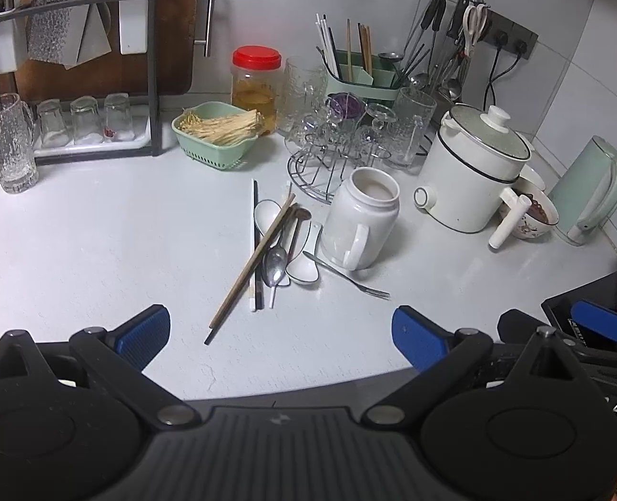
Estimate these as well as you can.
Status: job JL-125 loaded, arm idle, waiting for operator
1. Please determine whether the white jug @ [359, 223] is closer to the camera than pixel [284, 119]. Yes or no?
Yes.
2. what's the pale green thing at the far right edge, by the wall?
A pale green kettle or pitcher
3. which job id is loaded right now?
The loaded job is JL-125.
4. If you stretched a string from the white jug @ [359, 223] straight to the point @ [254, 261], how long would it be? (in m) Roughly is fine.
0.14
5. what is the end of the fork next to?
The fork's handle end is next to a white spoon.
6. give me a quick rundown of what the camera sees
A white kitchen counter with loose chopsticks, spoons and a fork lying near the middle. Glassware, a jar with a red lid, a green basket and white containers sit towards the back and right. Black robot parts with blue pads show along the bottom of the frame.
